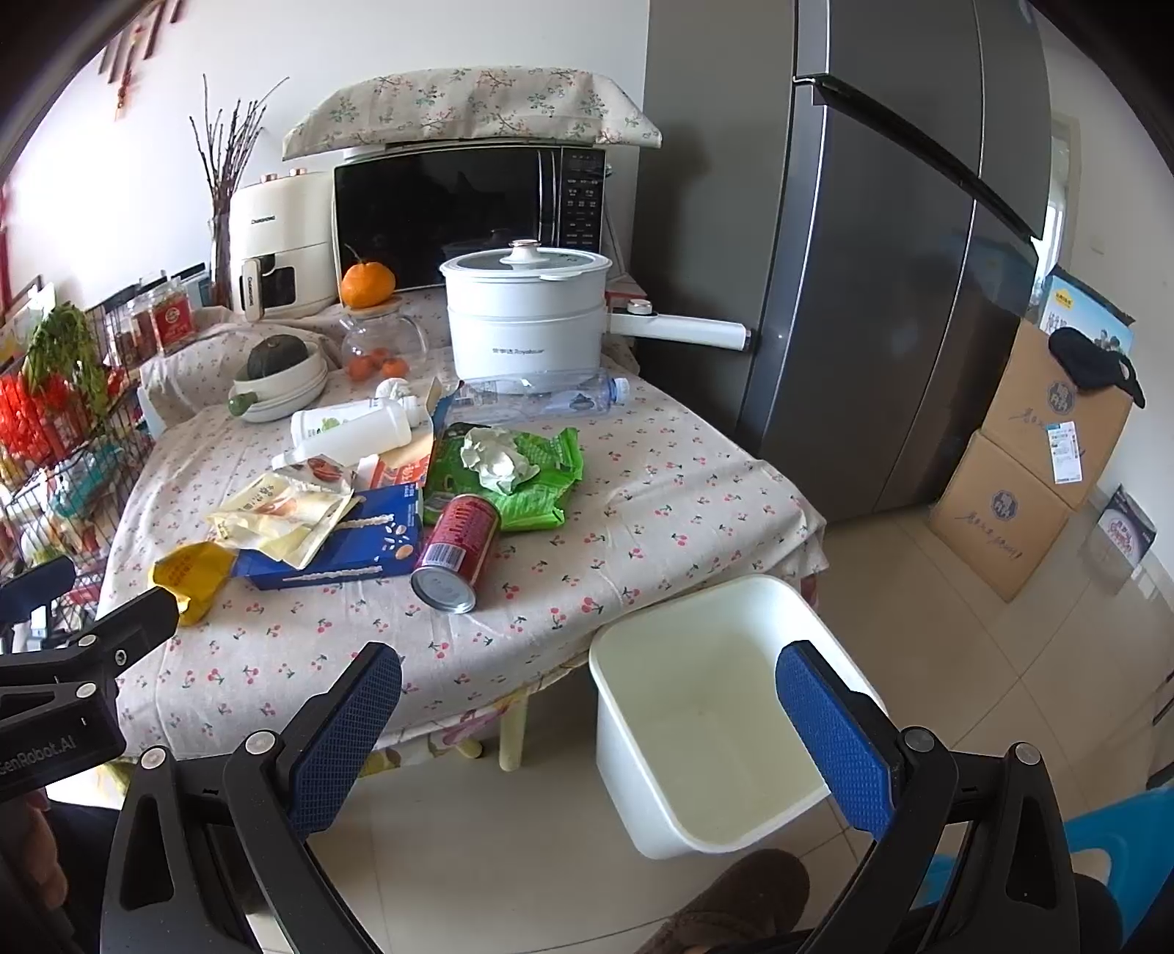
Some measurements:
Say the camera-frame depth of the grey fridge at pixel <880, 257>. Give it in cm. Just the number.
47.2
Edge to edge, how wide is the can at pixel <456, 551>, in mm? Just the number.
44
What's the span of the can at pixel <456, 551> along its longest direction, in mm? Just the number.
94
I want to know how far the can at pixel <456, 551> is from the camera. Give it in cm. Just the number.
30.8
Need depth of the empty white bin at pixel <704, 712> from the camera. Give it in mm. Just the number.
512
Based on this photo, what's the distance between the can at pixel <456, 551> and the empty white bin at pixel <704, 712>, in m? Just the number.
0.382
